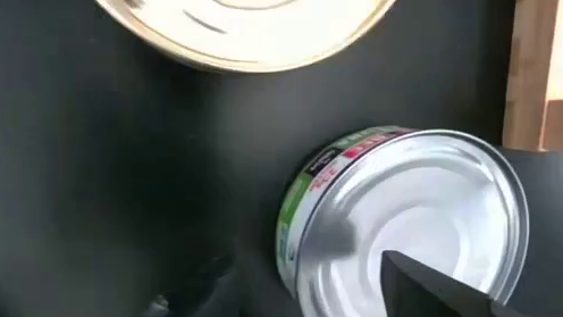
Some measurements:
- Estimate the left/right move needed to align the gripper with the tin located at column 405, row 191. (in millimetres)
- 29 mm to the right, more or less.
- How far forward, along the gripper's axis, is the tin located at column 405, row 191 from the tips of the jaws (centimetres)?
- The tin located at column 405, row 191: 1 cm.
